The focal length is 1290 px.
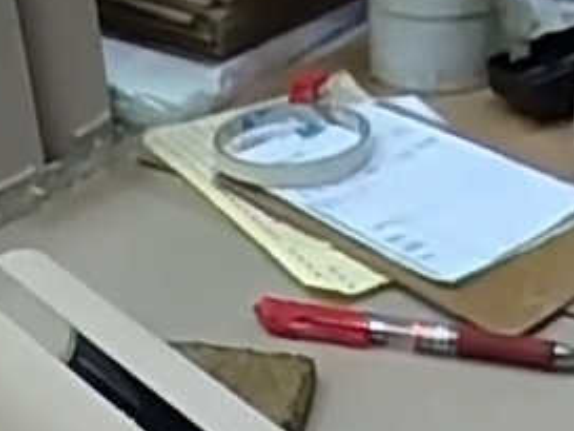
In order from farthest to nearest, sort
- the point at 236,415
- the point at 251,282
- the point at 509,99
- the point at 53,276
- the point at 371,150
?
the point at 509,99 > the point at 371,150 > the point at 251,282 > the point at 53,276 > the point at 236,415

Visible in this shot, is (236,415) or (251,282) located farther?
(251,282)

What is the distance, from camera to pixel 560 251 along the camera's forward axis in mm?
596

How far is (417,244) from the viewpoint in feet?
1.94

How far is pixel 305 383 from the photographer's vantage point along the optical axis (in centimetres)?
50.7

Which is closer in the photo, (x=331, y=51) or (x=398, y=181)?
(x=398, y=181)

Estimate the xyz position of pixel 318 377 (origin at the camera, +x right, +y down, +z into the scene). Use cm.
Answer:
(1.3, 6.5, 52.4)

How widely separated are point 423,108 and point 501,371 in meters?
0.22

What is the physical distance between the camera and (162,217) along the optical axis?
2.075 ft

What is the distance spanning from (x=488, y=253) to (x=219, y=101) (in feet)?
0.69

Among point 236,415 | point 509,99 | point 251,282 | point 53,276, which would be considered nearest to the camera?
point 236,415

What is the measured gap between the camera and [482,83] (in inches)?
29.05

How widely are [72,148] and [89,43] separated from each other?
0.06 meters

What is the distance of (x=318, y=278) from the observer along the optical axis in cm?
58.5

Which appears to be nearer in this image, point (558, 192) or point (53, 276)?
point (53, 276)

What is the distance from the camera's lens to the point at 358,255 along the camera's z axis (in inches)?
23.34

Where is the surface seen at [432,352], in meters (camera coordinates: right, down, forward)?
(0.059, 0.056, 0.539)

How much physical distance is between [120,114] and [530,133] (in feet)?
0.74

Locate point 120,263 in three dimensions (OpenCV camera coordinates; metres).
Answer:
(-0.079, 0.023, 0.610)

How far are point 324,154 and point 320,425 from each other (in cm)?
17.8

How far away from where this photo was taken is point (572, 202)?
2.057 ft

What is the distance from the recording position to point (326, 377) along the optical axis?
0.53m

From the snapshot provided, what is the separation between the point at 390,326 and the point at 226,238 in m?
0.11
